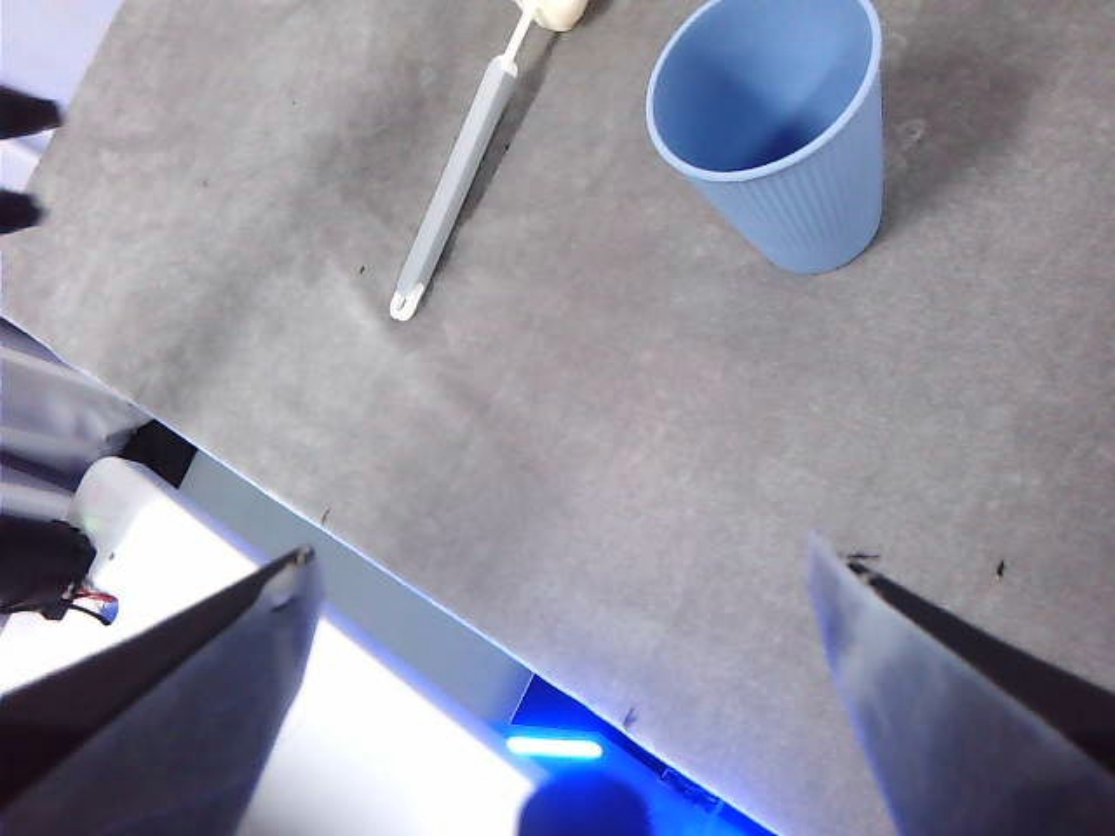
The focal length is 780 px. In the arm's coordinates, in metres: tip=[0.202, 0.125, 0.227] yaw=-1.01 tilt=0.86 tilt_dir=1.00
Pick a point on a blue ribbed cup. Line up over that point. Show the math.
Blue ribbed cup: pixel (763, 100)
Going straight down, the gripper lands at: (804, 666)
Error right in the picture ≈ 0.017 m (as if seen from straight overhead; perspective puts the point's pixel left of the landing spot)
Error up in the picture ≈ 0.223 m
Picture right, in the arm's axes = (cos(yaw), sin(yaw)) = (cos(-1.01), sin(-1.01)) = (0.532, -0.847)
Picture up, in the arm's axes = (-sin(yaw), cos(yaw)) = (0.847, 0.532)
Move = error right × picture right + error up × picture up = 0.017 × (0.532, -0.847) + 0.223 × (0.847, 0.532) = (0.198, 0.104) m
Goal = tip + move = (0.202, 0.125) + (0.198, 0.104) = (0.400, 0.229) m
Length of the move = √(0.198² + 0.104²) = 0.224 m
Already lined up (within 0.02 m)? 0.224 ≥ 0.02, so no
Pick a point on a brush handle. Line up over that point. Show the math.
Brush handle: pixel (497, 86)
Going straight down, the gripper lands at: (804, 666)
Error right in the picture ≈ -0.137 m
Error up in the picture ≈ 0.325 m
Picture right, in the arm's axes = (cos(yaw), sin(yaw)) = (cos(-1.01), sin(-1.01)) = (0.532, -0.847)
Picture up, in the arm's axes = (-sin(yaw), cos(yaw)) = (0.847, 0.532)
Move = error right × picture right + error up × picture up = -0.137 × (0.532, -0.847) + 0.325 × (0.847, 0.532) = (0.202, 0.289) m
Goal = tip + move = (0.202, 0.125) + (0.202, 0.289) = (0.404, 0.414) m
Length of the move = √(0.202² + 0.289²) = 0.353 m
Already lined up (within 0.02 m)? 0.353 ≥ 0.02, so no
